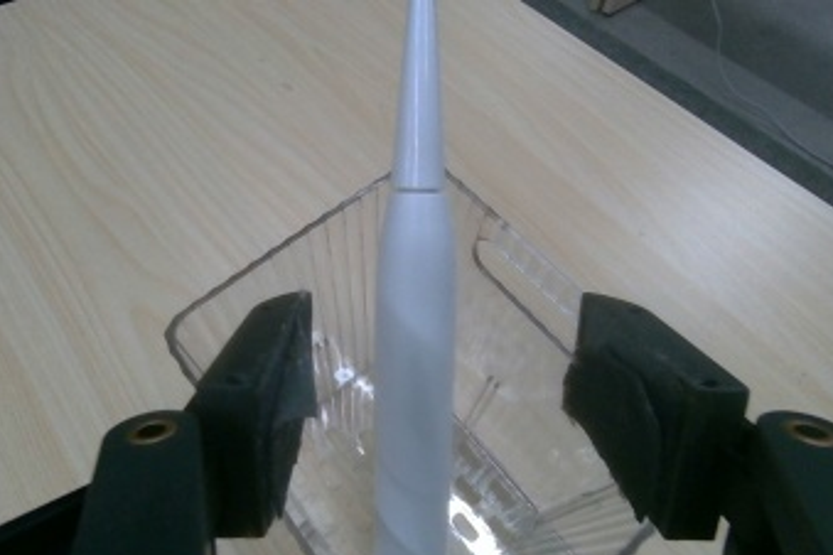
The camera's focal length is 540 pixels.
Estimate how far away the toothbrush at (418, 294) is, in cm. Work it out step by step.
Physical size ≈ 2.1 cm
Edges: (377, 294), (453, 295)
Size in pixels = √((453 - 377)² + (295 - 294)²) = 76 px
Depth = focal length × physical size / size in pixels = 540 × 2.1 / 76 = 14.9 cm
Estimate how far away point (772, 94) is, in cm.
125.2
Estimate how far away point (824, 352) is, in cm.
26.5
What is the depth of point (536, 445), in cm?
21.4
